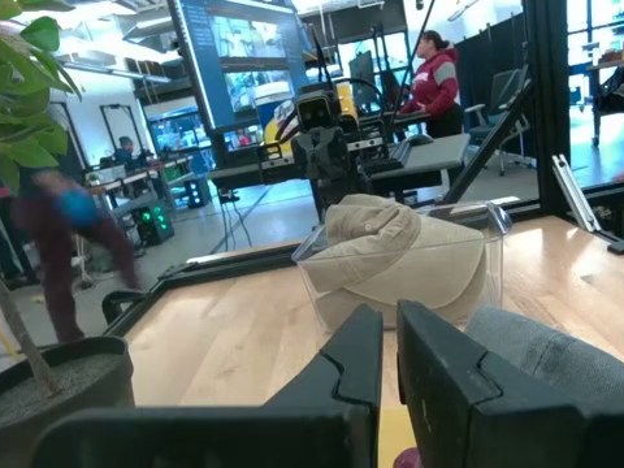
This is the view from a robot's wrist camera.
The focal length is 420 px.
- The spot at (310,368) or the tan hat at (389,247): which one is nearer the camera?
- the spot at (310,368)
- Tell which is farther away: the spot at (401,339) or the spot at (144,59).
- the spot at (144,59)
- farther from camera: the spot at (377,354) or the spot at (143,69)?
- the spot at (143,69)
- Tell me how far into the scene the spot at (98,90) sits, measured from the camera.
- 16.4 feet
- Is the spot at (111,83) at less than 24 feet from the camera? Return a boolean.
- true
